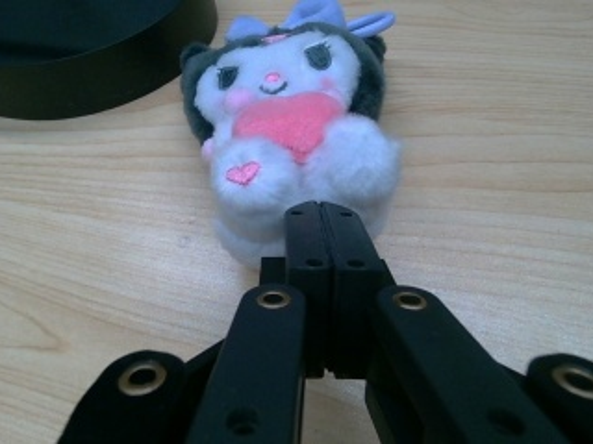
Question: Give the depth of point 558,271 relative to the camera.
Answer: 134 mm

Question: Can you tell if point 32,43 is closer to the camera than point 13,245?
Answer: No

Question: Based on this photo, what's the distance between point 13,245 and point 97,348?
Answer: 61 mm

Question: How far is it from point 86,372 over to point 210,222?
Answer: 64 mm

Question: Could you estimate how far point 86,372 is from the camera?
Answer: 122 mm

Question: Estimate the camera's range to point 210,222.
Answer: 153 mm

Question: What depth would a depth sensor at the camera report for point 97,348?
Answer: 126 mm

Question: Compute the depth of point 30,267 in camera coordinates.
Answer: 145 mm

